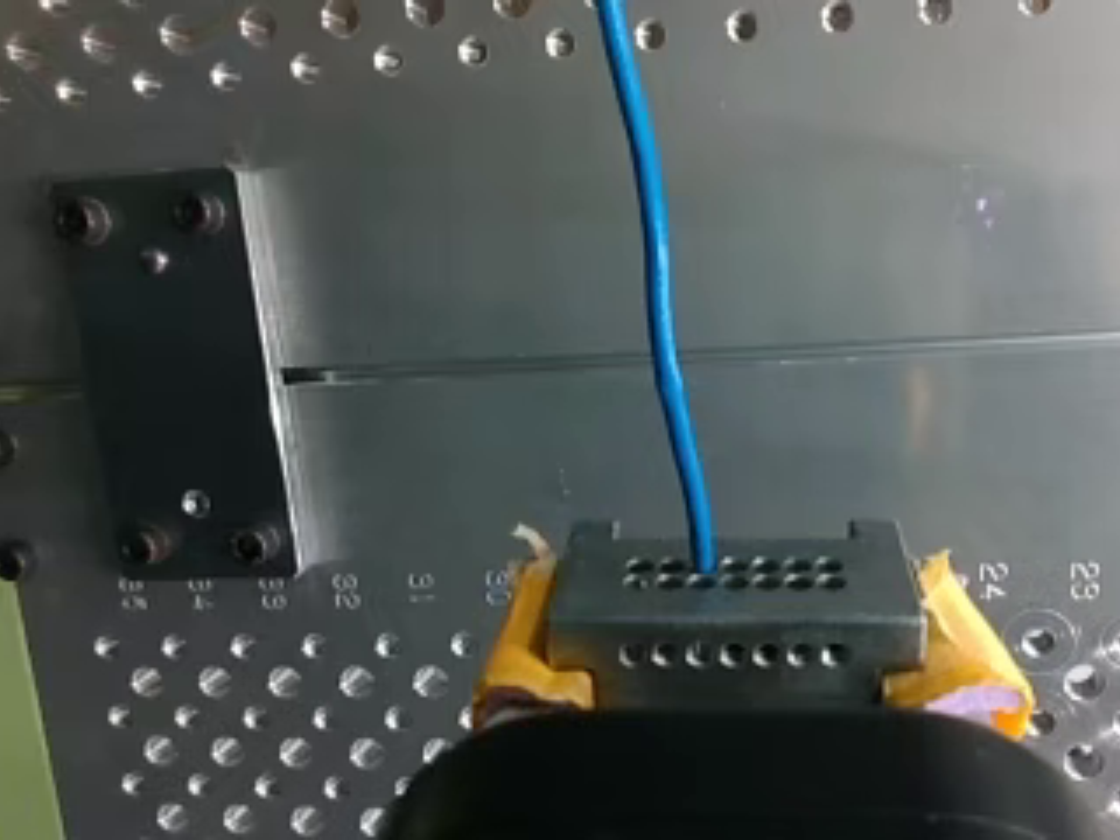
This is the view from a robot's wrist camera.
the black plate max extent (centimetres)	9.8
